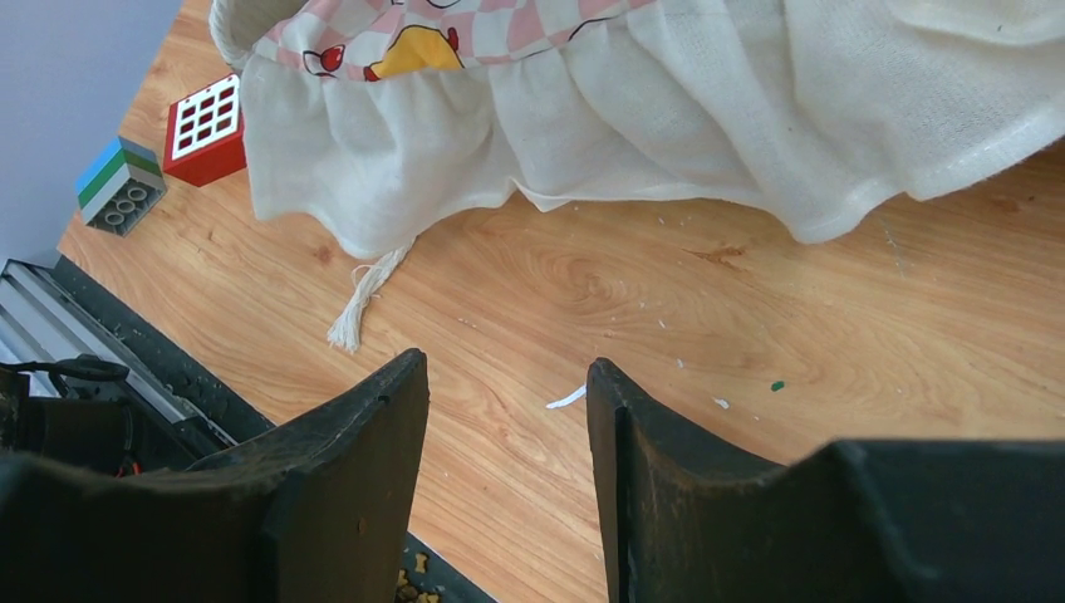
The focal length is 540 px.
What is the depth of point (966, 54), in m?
0.120
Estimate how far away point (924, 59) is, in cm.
12.5
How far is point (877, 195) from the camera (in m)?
0.169
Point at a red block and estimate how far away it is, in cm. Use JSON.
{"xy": [205, 124], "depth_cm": 41.6}
